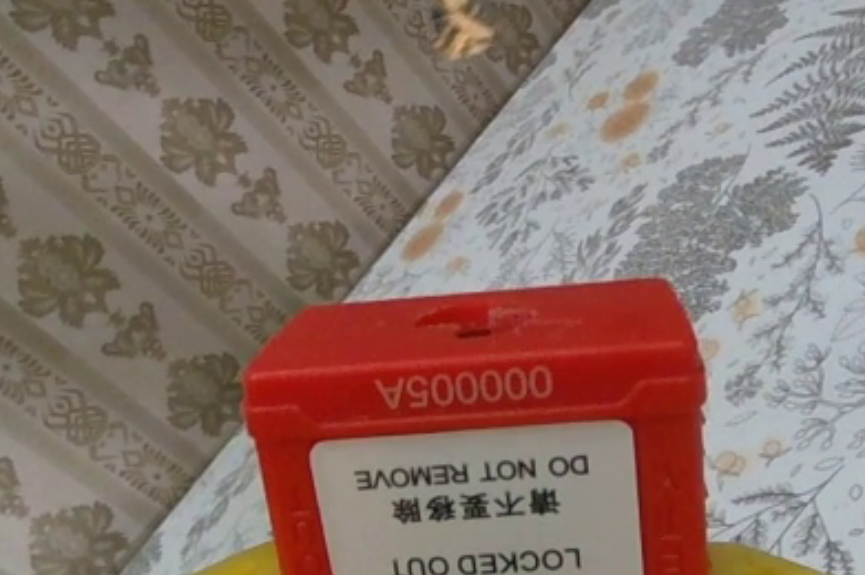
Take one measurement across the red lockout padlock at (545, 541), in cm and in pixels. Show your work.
Real size ~ 3.7 cm
Edges: (279, 550), (704, 537)
Size in pixels = sqrt((704 - 279)**2 + (550 - 537)**2) = 425 px
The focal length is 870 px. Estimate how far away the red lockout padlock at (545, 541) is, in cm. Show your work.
Depth = focal length * real size / size in pixels = 870 * 3.7 / 425 = 7.6 cm
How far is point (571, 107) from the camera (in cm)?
68.7
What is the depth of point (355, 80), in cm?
72.5
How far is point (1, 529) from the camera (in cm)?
59.4
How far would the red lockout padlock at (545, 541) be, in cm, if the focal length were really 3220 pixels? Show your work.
Depth = focal length * real size / size in pixels = 3220 * 3.7 / 425 = 28.0 cm
